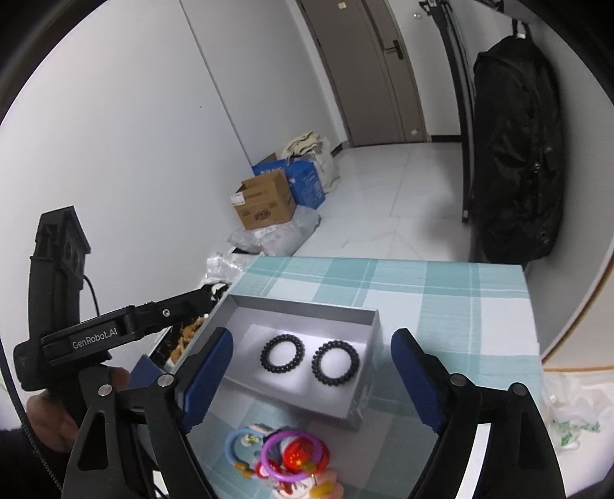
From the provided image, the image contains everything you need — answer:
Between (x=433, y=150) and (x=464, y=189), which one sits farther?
(x=433, y=150)

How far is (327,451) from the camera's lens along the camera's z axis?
0.159 meters

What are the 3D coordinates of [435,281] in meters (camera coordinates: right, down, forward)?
(0.153, 0.018, 0.267)

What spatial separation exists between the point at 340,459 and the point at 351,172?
1.852 m

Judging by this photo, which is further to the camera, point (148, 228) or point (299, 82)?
point (299, 82)

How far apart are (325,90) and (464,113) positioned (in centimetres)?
182.0

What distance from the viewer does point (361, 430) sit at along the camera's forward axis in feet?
0.556

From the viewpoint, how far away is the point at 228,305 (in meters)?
0.272

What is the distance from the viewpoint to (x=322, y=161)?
140.3 centimetres

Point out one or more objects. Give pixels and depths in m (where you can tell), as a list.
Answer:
- shallow grey box (307, 307): 0.229 m
- white plastic bag (572, 407)
- black backpack (514, 161)

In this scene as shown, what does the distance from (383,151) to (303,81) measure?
976 mm

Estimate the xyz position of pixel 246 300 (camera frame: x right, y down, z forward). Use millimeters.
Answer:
(-78, 40, 268)

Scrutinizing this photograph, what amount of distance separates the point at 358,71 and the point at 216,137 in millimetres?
1619

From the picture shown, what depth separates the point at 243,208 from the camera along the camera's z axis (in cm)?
111.3

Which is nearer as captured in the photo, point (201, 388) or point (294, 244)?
point (201, 388)

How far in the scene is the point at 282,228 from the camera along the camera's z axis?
1.115 metres

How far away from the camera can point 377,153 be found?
76.47 inches

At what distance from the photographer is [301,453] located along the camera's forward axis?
0.160m
